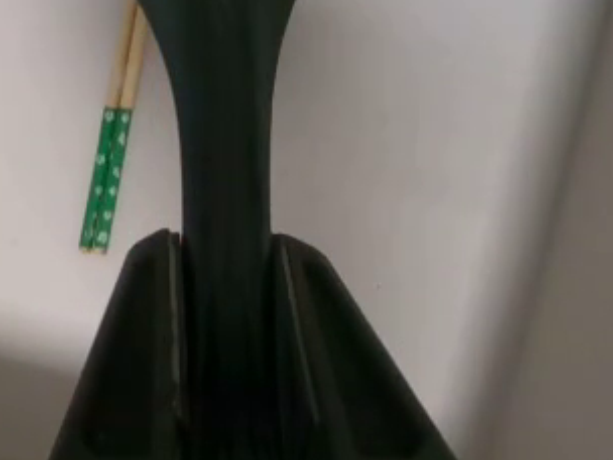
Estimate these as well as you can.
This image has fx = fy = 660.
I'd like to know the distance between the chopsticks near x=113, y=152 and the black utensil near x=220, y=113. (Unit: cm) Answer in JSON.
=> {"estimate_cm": 21}
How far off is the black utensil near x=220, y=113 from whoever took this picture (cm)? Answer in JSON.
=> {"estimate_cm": 13}
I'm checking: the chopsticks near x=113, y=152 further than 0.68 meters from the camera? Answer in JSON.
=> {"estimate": false}
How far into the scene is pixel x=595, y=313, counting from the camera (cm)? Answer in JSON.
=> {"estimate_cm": 29}
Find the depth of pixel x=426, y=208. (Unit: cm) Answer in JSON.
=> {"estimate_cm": 34}
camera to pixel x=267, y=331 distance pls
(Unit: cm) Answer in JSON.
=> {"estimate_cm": 12}
